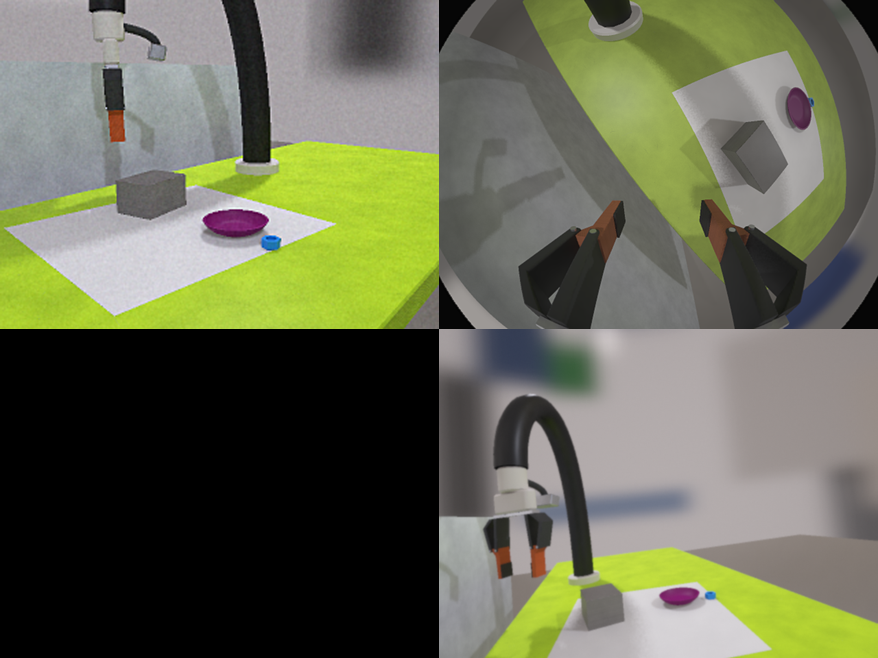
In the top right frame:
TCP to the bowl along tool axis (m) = 0.092
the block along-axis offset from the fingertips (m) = 0.043
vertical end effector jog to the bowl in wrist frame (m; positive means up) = +0.139
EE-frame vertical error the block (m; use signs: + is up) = +0.049
